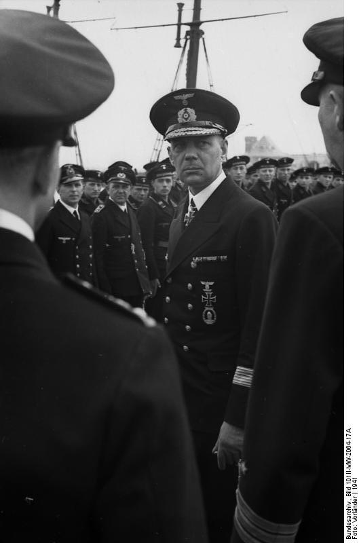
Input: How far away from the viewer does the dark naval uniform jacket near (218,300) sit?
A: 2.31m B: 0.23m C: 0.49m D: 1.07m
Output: A
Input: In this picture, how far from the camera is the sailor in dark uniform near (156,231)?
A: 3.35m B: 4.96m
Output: B
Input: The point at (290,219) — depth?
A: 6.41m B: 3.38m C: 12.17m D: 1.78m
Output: D
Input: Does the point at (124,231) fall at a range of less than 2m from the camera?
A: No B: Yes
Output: A
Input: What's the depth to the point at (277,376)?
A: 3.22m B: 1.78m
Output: B
